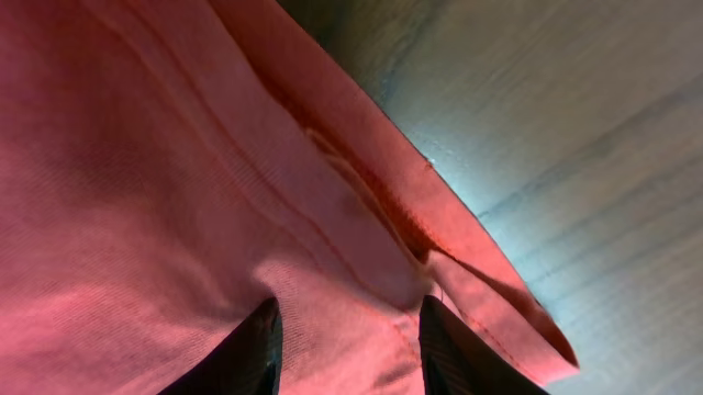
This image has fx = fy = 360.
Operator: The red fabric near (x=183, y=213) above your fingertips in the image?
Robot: Yes.
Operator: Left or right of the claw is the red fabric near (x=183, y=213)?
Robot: I'd say left.
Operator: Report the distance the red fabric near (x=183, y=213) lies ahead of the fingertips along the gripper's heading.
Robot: Roughly 0.7 centimetres.
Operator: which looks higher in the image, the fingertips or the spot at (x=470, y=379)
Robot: The fingertips are higher in the image.
